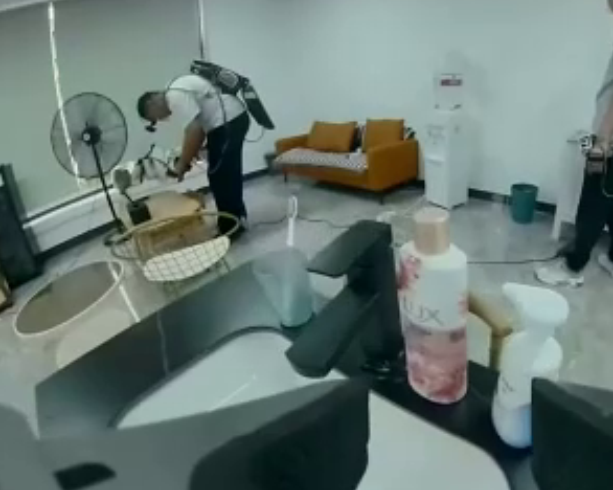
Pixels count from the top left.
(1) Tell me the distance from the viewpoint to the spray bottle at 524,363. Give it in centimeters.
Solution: 20 cm, roughly.
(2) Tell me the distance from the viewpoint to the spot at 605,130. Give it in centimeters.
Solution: 87 cm, roughly.
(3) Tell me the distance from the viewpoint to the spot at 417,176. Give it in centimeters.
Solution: 308 cm, roughly.
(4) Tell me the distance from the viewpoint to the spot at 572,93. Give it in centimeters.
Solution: 158 cm, roughly.
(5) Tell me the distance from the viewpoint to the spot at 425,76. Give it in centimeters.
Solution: 255 cm, roughly.
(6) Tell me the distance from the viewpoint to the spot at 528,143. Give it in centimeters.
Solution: 200 cm, roughly.
